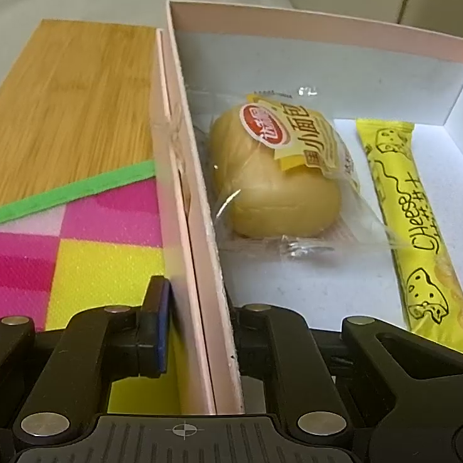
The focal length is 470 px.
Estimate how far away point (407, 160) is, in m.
0.22
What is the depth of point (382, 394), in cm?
6.7
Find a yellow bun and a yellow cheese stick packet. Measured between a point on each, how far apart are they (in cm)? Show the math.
Yellow bun: at (298, 200), depth ≈ 17.5 cm
Yellow cheese stick packet: at (437, 310), depth ≈ 16.0 cm
Difference across the image ≈ 7.1 cm
Depth difference = 17.5 - 16.0 = 1.5 cm
Total distance = √(difference across the image² + depth difference²) = √(7.1² + 1.5²) = 7.3 cm
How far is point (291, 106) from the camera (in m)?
0.20
